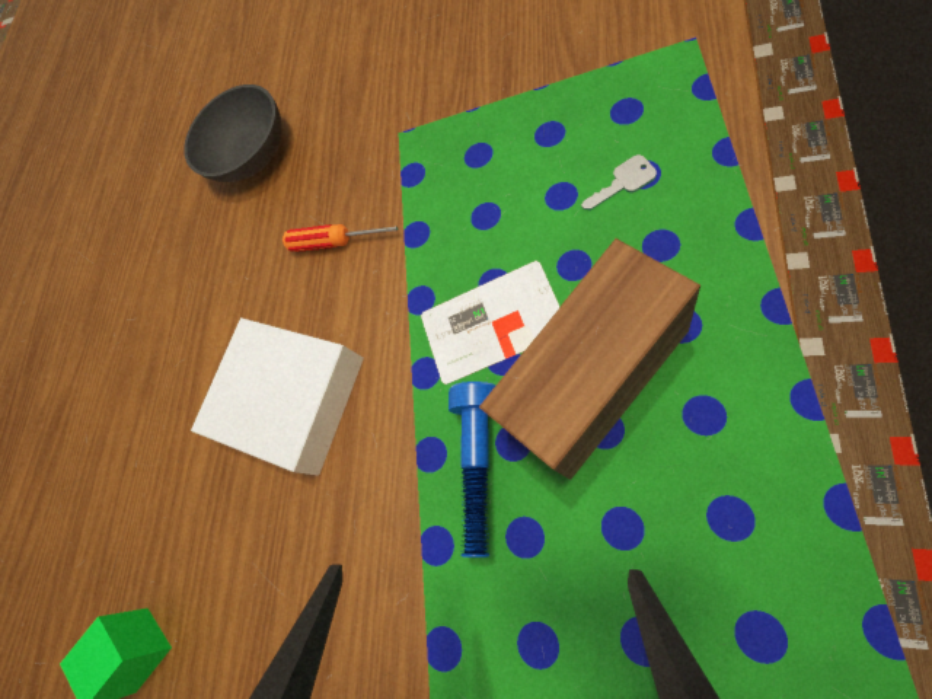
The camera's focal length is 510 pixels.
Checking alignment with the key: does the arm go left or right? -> That's right.
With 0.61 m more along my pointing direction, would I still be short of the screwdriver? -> No.
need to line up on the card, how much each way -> Roughly 0.004 m to the right and 0.013 m up.
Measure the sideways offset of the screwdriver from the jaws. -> 0.118 m to the left, more or less.
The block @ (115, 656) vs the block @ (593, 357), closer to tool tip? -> The answer is the block @ (593, 357).
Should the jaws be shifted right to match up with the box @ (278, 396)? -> No.
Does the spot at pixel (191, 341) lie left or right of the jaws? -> Left, judging by the image.
